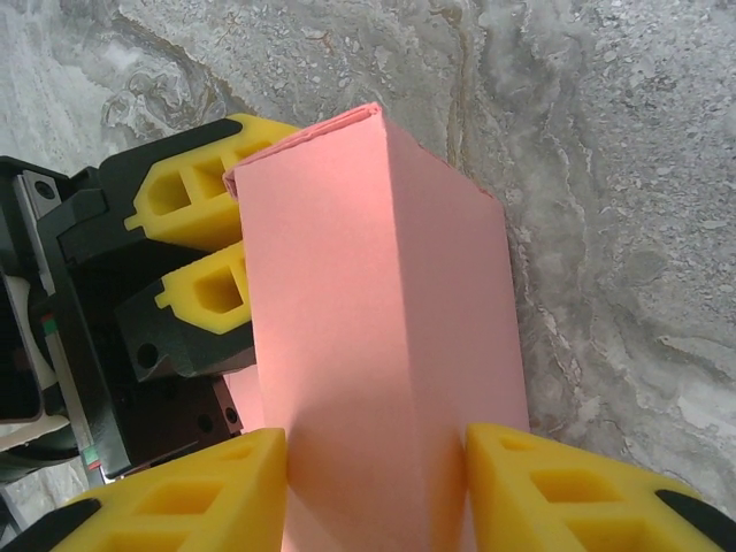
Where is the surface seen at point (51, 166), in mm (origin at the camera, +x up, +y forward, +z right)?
(79, 318, -228)

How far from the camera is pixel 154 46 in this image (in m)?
0.274

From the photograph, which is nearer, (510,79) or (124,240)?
(124,240)

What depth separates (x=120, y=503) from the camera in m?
0.064

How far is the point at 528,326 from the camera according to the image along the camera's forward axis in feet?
0.542

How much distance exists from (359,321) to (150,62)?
0.272 meters

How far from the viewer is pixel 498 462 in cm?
7.3

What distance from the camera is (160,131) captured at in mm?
266

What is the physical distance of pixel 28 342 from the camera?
0.117 metres

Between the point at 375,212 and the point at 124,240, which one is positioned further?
the point at 124,240

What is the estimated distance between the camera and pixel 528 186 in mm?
168

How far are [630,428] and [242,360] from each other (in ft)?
0.418

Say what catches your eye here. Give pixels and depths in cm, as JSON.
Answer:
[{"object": "paper box", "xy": [368, 288], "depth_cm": 8.4}]

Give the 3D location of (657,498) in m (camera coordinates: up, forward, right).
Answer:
(-0.030, 0.061, 0.039)

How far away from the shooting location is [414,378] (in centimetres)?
8.0

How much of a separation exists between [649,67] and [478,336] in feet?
0.379

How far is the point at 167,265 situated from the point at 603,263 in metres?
0.142

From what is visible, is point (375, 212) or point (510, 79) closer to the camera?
point (375, 212)
